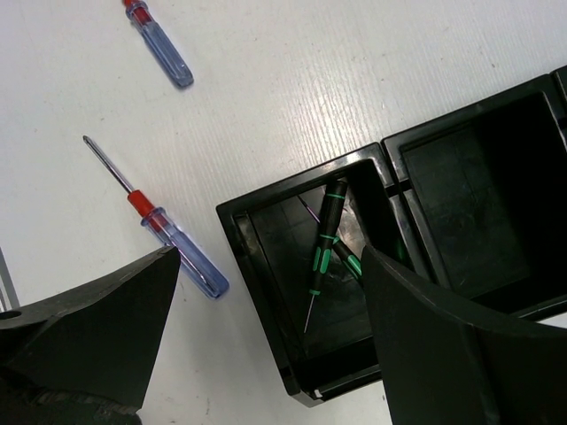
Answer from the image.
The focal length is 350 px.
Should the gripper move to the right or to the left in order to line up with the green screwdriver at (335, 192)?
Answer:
Right
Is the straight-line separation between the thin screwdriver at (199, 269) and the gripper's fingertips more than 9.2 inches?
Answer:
Nope
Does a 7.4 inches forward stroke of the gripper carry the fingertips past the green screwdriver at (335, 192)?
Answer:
Yep
